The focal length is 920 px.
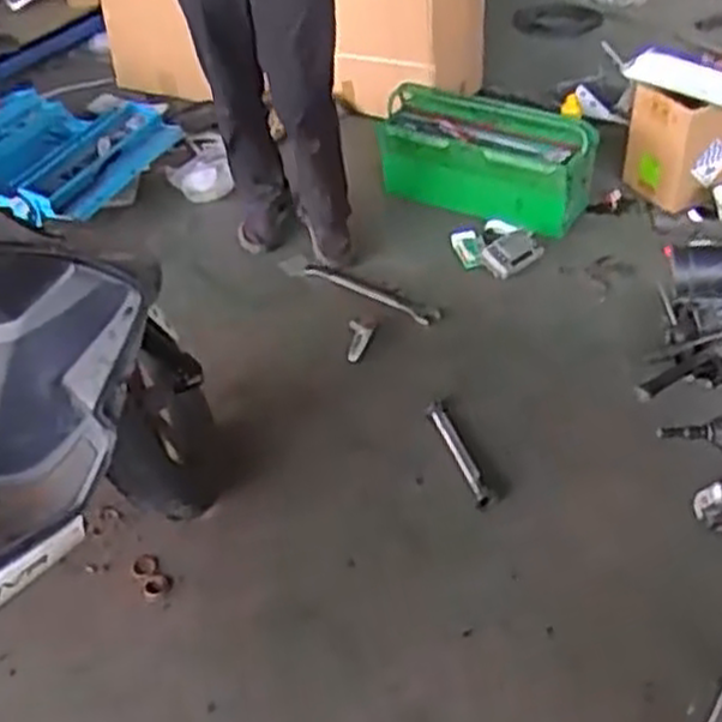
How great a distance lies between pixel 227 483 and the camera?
1857 mm

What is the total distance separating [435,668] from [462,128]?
1.466 metres

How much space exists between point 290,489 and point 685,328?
972mm

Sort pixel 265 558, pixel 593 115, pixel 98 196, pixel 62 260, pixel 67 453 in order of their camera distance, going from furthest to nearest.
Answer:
1. pixel 593 115
2. pixel 98 196
3. pixel 265 558
4. pixel 67 453
5. pixel 62 260

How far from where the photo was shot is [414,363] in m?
2.044

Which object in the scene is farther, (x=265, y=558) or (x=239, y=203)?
(x=239, y=203)

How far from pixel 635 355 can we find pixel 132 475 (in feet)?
3.761

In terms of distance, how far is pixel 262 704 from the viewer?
1.494 m

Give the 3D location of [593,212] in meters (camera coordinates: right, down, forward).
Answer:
(0.654, -0.417, 2.563)

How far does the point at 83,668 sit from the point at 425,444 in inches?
29.77

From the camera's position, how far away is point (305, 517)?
1.777 metres

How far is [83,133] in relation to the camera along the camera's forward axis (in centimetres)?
262.7

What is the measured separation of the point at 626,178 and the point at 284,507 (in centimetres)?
142.4

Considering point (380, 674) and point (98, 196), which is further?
point (98, 196)

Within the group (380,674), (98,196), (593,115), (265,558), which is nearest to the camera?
(380,674)

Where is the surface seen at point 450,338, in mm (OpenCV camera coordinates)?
(204, -51, 2098)

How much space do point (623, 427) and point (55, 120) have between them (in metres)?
1.811

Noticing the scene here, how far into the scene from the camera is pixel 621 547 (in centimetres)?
162.7

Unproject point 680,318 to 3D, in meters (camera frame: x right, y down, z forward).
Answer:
(0.733, -0.097, 2.086)

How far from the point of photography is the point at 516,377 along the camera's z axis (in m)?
1.993

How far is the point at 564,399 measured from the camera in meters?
1.928

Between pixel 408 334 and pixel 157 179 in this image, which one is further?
pixel 157 179

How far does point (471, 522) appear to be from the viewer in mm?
1720
